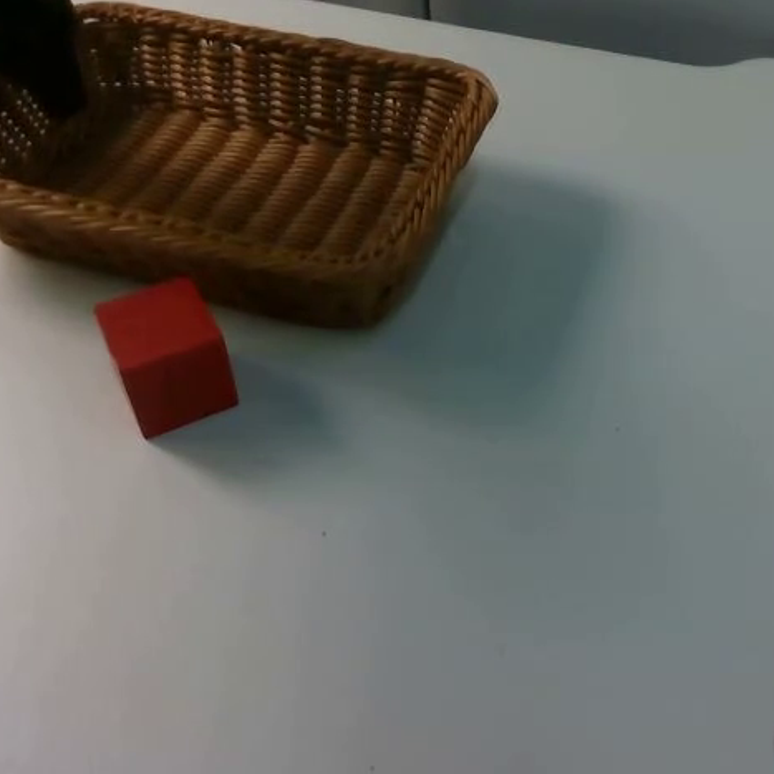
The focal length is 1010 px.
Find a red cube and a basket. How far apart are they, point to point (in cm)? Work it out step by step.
Red cube: pixel (166, 343), depth ≈ 46.6 cm
Basket: pixel (272, 166), depth ≈ 64.0 cm
Offset across the image ≈ 12.4 cm
Depth offset = 64.0 − 46.6 = 17.4 cm
Distance = √(offset across the image² + depth offset²) = √(12.4² + 17.4²) = 21.4 cm
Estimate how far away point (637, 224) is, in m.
0.615
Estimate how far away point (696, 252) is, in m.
0.598
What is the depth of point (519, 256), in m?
0.594
